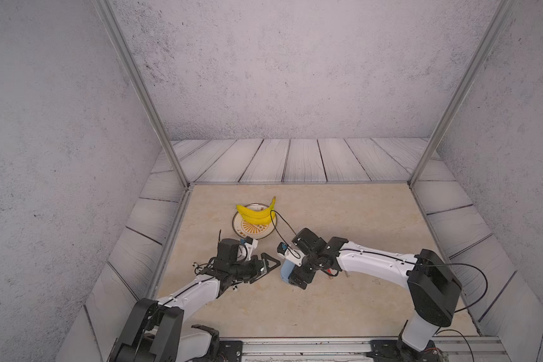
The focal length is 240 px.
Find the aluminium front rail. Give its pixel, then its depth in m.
(287, 355), 0.756 m
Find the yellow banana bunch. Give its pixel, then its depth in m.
(263, 217), 1.041 m
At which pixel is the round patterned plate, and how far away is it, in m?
(244, 228), 1.055 m
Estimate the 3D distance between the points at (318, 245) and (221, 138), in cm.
68.4
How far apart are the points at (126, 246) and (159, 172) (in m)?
0.36
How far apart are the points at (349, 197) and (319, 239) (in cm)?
55.6
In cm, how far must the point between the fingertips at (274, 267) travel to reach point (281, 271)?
3.0
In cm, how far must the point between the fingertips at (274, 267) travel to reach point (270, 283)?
9.0
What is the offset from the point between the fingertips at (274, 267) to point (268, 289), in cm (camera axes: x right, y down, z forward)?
-2.5, 8.8, 3.2
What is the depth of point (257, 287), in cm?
88.8
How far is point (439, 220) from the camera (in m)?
1.07
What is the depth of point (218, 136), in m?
1.07
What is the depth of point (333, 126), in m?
1.04
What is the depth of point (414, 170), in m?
1.21
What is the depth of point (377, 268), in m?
0.53
